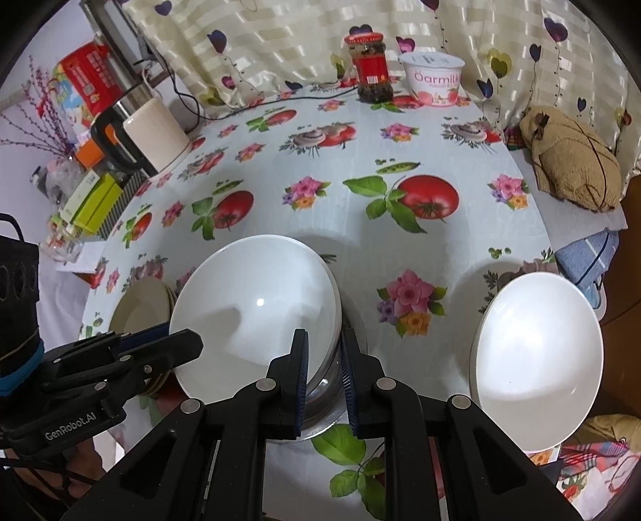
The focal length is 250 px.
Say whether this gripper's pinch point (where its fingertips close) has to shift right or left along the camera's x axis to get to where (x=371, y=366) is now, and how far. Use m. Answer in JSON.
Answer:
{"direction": "right", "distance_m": 0.020}

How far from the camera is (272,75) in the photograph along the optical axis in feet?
1.428

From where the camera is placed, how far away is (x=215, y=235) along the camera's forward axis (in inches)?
11.67

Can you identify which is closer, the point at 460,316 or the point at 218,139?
the point at 460,316

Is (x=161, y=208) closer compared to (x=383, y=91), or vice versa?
(x=383, y=91)

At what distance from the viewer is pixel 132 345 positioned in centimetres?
12.4

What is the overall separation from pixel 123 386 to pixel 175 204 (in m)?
0.380

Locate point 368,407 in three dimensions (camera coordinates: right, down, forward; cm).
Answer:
(1.6, 4.4, 7.1)

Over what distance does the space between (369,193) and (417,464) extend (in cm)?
25.3

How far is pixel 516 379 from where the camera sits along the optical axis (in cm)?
13.3

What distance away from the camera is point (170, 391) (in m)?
0.212

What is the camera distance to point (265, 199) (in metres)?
0.299

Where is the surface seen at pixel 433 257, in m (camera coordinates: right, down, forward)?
(0.101, -0.014, 0.203)

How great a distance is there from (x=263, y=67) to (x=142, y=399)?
0.654 m

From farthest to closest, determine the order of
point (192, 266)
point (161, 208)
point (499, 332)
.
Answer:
point (161, 208) → point (192, 266) → point (499, 332)

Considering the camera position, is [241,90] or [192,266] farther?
[241,90]

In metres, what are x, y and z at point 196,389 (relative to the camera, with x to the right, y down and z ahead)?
(-0.075, 0.071, 0.125)

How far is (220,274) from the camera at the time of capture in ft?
0.538

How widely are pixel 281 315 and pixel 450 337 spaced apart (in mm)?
130

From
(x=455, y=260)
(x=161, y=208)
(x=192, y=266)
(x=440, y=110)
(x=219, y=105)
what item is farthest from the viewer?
(x=219, y=105)

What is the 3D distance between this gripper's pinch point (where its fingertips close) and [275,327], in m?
0.049

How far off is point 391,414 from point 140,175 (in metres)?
0.744

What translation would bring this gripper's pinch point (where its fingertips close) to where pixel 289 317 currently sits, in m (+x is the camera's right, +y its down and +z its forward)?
(-0.022, -0.006, 0.035)

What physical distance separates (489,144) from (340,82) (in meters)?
0.374

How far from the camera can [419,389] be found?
158 millimetres

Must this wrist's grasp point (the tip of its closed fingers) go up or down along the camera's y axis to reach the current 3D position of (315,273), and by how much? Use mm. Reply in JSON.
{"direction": "up", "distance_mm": 36}

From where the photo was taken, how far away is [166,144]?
42.4 centimetres
